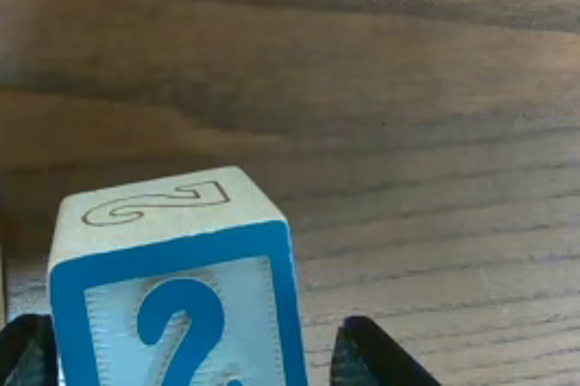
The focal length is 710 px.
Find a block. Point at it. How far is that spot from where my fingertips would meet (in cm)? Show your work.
Where the fingertips would meet: pixel (181, 353), depth ≈ 9.5 cm
Block: pixel (171, 262), depth ≈ 7.9 cm
Ahead = object depth - fingertip depth = 7.9 - 9.5 = -1.6 cm
Right of the fingertips ≈ -0.1 cm
Down from the fingertips ≈ -1.6 cm
Distance = √(ahead² + right² + down²) = √((-1.6)² + (-0.1)² + (-1.6)²) = 2.3 cm
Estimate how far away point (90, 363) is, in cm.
7.8
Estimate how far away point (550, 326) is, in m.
0.126
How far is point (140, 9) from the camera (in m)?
0.110
